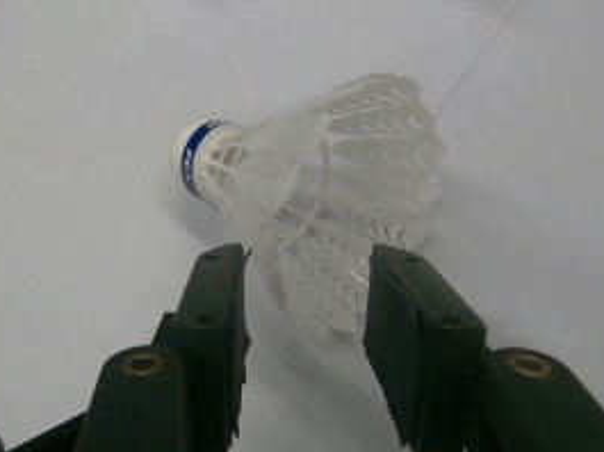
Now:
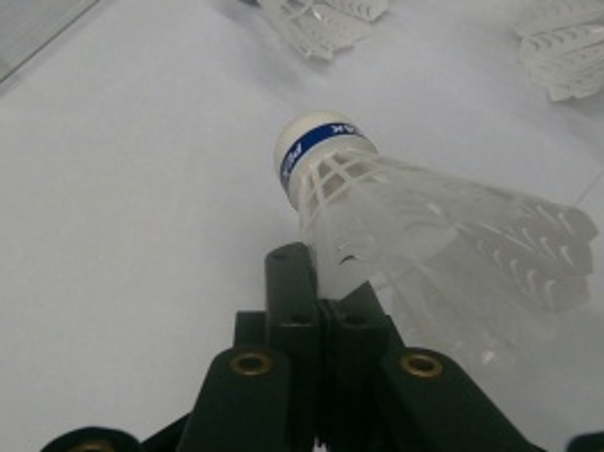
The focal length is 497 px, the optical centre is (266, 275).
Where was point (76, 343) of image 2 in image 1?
[15, 239]
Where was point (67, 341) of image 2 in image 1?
[6, 238]
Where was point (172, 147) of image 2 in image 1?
[100, 56]
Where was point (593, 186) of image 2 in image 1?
[496, 37]
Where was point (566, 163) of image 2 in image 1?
[470, 22]
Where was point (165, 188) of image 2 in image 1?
[96, 92]
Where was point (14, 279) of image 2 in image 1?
out of view
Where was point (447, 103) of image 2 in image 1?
out of view
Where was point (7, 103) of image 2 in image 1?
out of view
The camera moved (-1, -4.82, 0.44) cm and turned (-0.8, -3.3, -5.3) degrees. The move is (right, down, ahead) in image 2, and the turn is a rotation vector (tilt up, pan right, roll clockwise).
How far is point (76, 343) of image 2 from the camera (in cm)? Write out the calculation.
Same point in image 1: (15, 239)
Lens distortion: small
Corrected for the turn = (15, 239) rotated by (0.8, 3.3, 5.3) degrees = (54, 212)
Disparity in y = 212 − 343 = -131 px
Pixels from centre = 212 − 275 = -63 px
Depth = (focal length × move down − pixels from centre × move ahead) / disparity = (497 × (-4.82) − (-63) × 0.44) / (-131) = (-2395.54 − (-27.72)) / (-131) = -2367.82 / (-131) = 18.1 cm
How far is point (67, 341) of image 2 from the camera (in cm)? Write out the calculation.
Same point in image 1: (6, 238)
Lens distortion: small
Corrected for the turn = (6, 238) rotated by (0.8, 3.3, 5.3) degrees = (46, 210)
Disparity in y = 210 − 341 = -131 px
Pixels from centre = 210 − 275 = -65 px
Depth = (focal length × move down − pixels from centre × move ahead) / disparity = (497 × (-4.82) − (-65) × 0.44) / (-131) = (-2395.54 − (-28.6)) / (-131) = -2366.94 / (-131) = 18.1 cm
